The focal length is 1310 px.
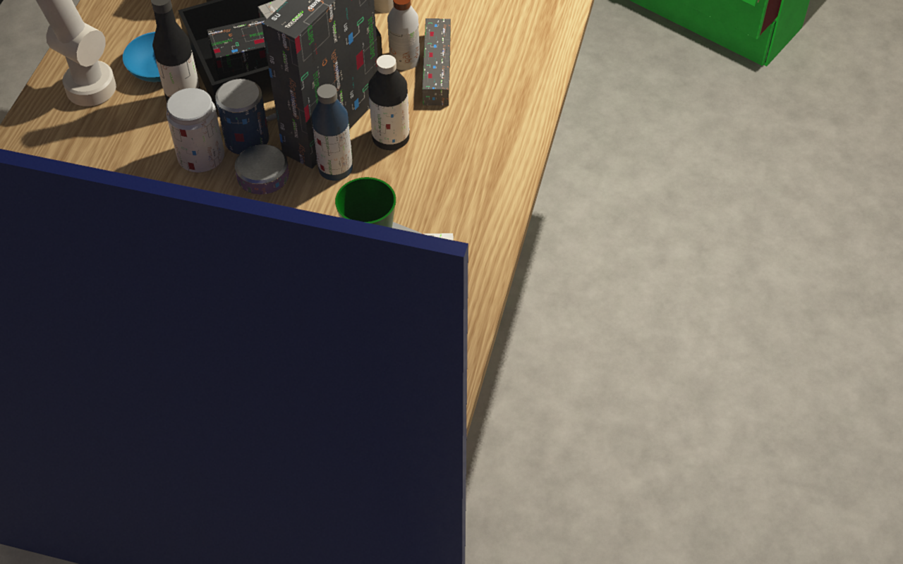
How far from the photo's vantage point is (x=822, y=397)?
2738 mm

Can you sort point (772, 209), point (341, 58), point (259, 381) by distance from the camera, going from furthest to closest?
point (772, 209) → point (341, 58) → point (259, 381)

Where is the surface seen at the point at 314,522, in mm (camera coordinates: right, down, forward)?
(-219, 383, 2086)

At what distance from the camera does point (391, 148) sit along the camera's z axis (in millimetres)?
2163

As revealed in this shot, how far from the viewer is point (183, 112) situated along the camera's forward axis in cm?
204.7

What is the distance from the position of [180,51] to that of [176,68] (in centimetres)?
3.5

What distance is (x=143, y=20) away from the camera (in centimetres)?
235.8

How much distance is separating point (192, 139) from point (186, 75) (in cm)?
14.2

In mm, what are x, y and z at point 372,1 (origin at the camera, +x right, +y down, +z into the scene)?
(-124, -443, 2066)

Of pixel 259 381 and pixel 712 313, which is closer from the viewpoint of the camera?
pixel 259 381

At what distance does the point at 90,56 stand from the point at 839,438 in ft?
5.385

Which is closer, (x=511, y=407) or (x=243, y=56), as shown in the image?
(x=243, y=56)

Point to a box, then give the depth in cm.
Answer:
(437, 62), 223.5 cm

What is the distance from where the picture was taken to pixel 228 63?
2213 mm

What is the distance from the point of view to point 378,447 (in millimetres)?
1831

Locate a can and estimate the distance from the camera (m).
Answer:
[262,169], 2.096 m

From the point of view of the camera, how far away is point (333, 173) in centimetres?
211.3

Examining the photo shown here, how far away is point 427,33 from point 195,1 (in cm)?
44.8

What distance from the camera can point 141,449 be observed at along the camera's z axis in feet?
6.685
